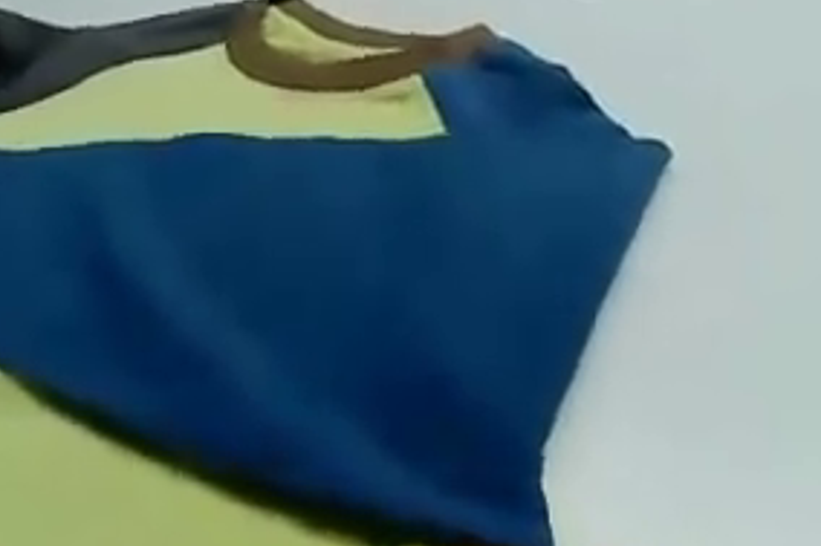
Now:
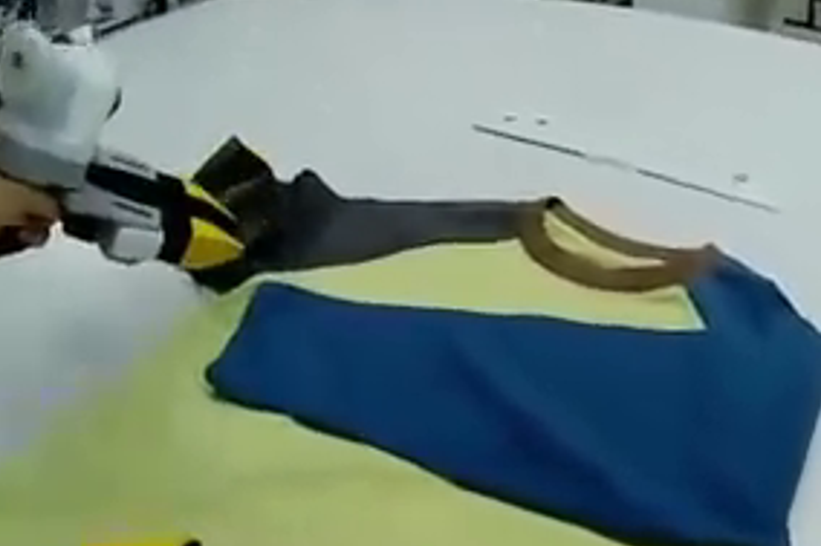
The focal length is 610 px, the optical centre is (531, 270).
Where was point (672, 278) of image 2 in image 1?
[410, 68]
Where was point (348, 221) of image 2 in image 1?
[51, 56]
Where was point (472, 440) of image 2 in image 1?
[62, 325]
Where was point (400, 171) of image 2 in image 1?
out of view
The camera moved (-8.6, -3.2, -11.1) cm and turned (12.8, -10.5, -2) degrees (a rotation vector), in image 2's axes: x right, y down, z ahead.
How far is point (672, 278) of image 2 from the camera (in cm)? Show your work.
Same point in image 1: (410, 68)
Lens distortion: too large to triangulate
Depth by eye ≈ 36.4 cm
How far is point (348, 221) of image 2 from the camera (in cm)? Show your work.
Same point in image 1: (51, 56)
Lens distortion: too large to triangulate
Depth by eye ≈ 43.5 cm
